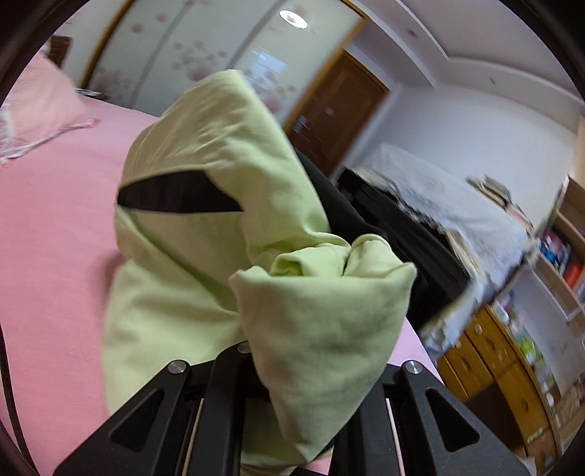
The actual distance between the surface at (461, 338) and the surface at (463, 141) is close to 165.2 centimeters.
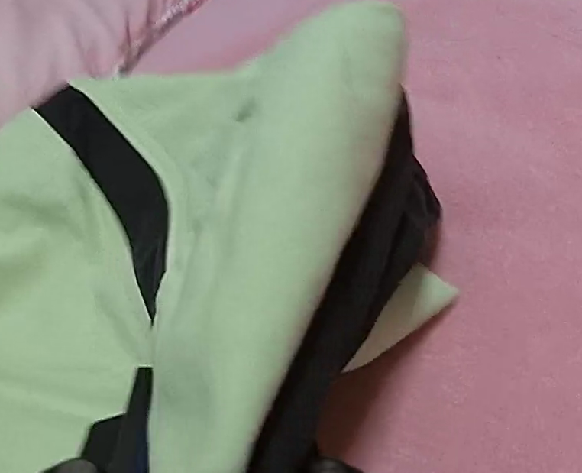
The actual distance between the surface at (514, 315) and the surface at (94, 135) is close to 20.1 centimeters.
